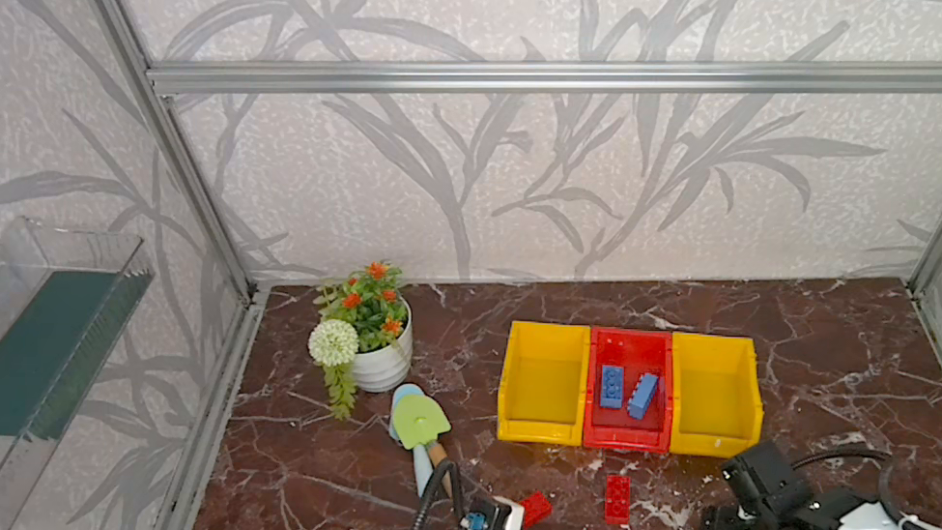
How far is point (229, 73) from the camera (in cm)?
95.4
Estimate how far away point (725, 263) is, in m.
1.246
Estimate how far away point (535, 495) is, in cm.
97.4
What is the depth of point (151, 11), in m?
0.899
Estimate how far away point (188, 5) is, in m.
0.902
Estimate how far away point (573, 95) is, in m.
1.007
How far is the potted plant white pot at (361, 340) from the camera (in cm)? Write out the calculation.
Endpoints: (311, 357), (411, 322)
Actual span ≈ 14.8 cm
Apparent span = √((411 − 311)² + (357 − 322)²) = 106 px
Focal length ≈ 710 px
Depth = focal length × actual span ÷ apparent span = 710 × 14.8 ÷ 106 = 99.1 cm
